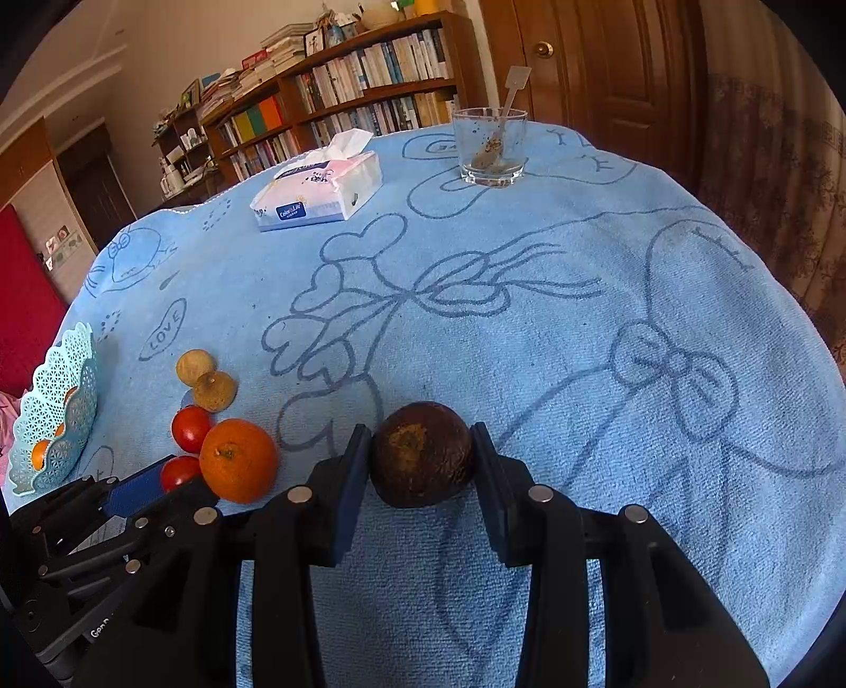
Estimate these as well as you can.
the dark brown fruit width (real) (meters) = 0.035
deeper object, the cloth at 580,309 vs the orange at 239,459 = cloth
